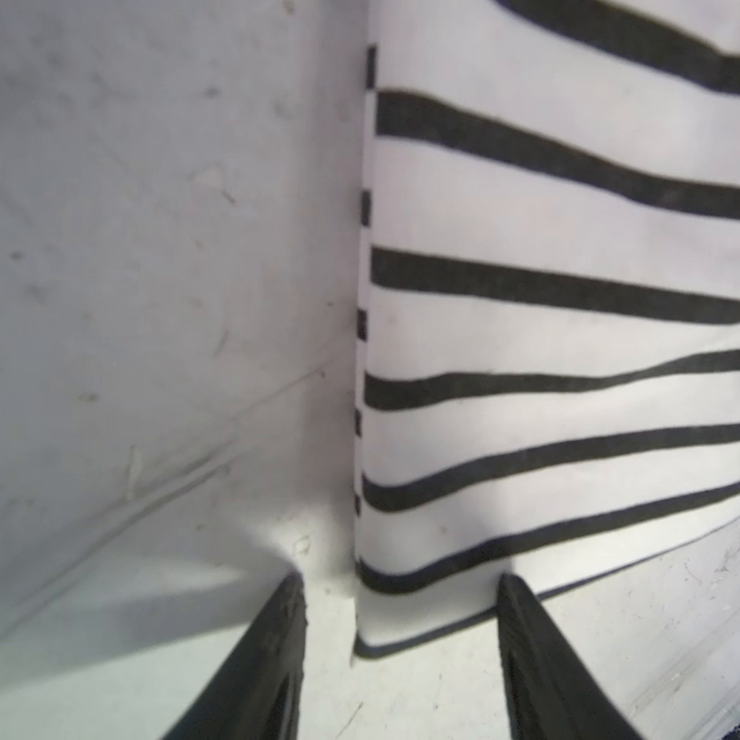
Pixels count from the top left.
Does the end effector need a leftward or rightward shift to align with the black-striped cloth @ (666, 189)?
right
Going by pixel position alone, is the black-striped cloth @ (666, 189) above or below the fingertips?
above
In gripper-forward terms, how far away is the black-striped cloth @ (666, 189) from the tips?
approx. 0.9 cm
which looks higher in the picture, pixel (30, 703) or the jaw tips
the jaw tips
